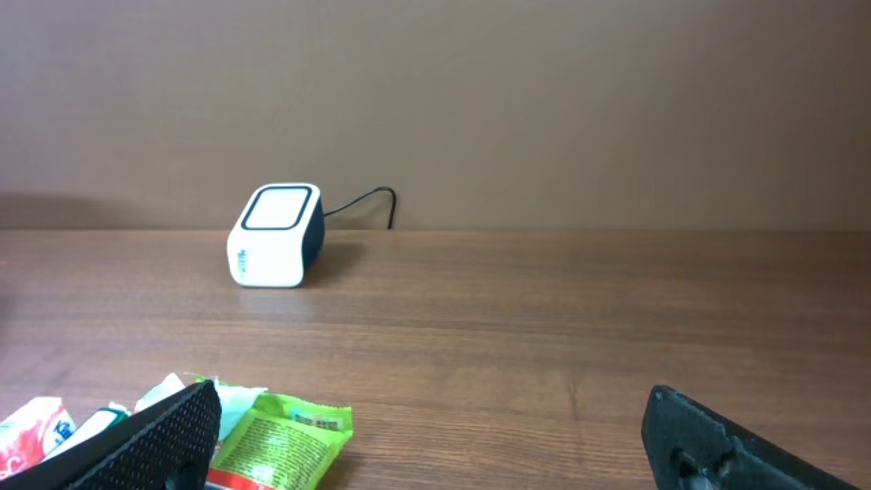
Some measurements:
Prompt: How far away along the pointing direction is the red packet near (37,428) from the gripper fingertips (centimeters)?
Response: About 12.6 centimeters along the axis.

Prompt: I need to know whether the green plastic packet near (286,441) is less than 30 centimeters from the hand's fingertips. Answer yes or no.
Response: Yes.

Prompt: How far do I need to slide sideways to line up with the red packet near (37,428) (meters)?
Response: Just about 0.245 meters left.

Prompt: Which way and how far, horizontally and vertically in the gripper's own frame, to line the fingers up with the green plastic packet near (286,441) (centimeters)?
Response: You'd move 8.8 centimeters left and 14.8 centimeters down.

